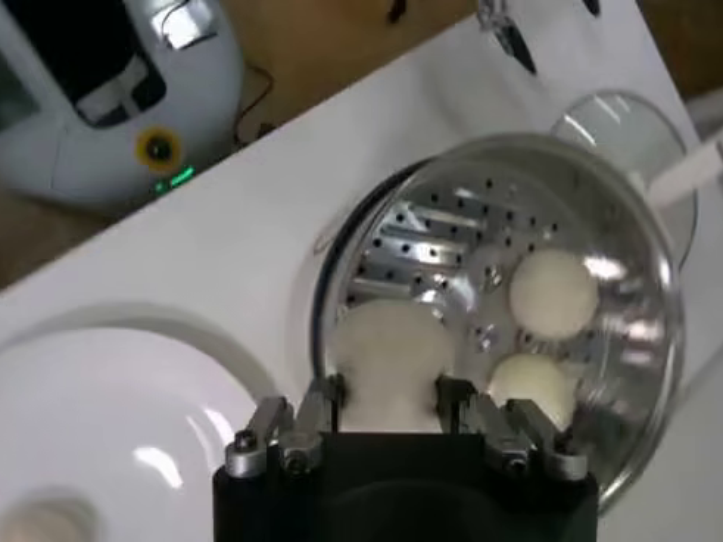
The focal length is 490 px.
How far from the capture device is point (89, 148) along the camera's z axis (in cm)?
90.3

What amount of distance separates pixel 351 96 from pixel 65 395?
0.413 metres

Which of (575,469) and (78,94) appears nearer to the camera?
(575,469)

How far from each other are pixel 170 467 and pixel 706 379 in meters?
0.731

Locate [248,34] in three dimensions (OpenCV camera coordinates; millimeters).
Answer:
(-291, -607, 1258)

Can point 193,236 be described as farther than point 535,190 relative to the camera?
Yes

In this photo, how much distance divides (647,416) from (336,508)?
1.179 ft

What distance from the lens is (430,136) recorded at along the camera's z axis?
1.901 ft

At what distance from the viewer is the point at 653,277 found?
1.319 feet

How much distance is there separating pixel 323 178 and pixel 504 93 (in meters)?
0.272

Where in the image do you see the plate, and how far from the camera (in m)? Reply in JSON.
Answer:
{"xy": [52, 426], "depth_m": 0.429}

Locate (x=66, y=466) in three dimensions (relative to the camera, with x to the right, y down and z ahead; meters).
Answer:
(-0.264, 0.175, 0.435)

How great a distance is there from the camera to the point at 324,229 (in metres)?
0.530

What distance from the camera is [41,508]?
41.6cm

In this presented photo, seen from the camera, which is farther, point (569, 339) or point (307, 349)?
point (307, 349)

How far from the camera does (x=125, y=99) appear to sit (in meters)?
0.913

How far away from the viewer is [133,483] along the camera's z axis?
1.484ft

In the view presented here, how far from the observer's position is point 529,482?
0.472ft
